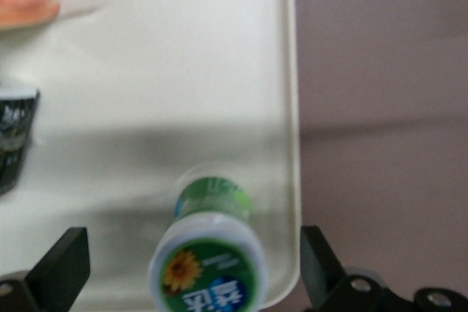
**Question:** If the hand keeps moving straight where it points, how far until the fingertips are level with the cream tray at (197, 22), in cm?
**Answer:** About 8.8 cm.

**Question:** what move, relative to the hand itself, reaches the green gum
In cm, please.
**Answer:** 0.4 cm to the right, then 2.4 cm down, then 0.4 cm forward.

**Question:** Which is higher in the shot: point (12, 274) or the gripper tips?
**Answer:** The gripper tips.

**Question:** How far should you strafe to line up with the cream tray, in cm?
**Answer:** 0.6 cm to the left.

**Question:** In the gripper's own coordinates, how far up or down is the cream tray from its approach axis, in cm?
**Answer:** 9.6 cm up.

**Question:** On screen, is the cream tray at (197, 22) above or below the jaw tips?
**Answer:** Above.

